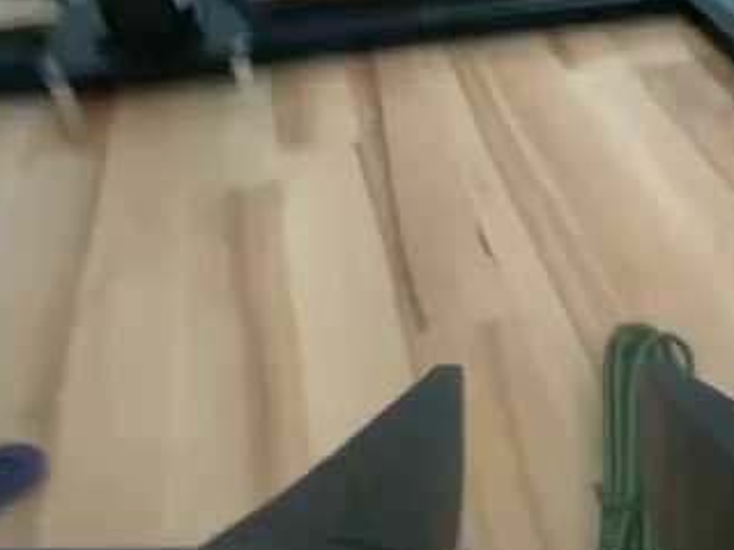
(1) Range to the spot at 185,528 (meters)? Digits only.
Solution: 0.264
(2) Which one is deeper in the image, the spot at 113,436 or the spot at 330,495?
Solution: spot at 113,436
(3) What depth would a depth sensor at the camera report for the spot at 454,461 (meters)? Digits only.
Solution: 0.083
(4) Which has the larger distance to the camera, the spot at 72,475 or the spot at 599,134?
Solution: spot at 599,134
(5) Give the depth of the spot at 396,240 relative to the camera. Report lengths in meters. Digits only.
Solution: 0.361
(6) I need the actual distance from the spot at 72,475 to the spot at 396,240, not the on-screen one. Report lengths in meters. Digits only.
Solution: 0.166
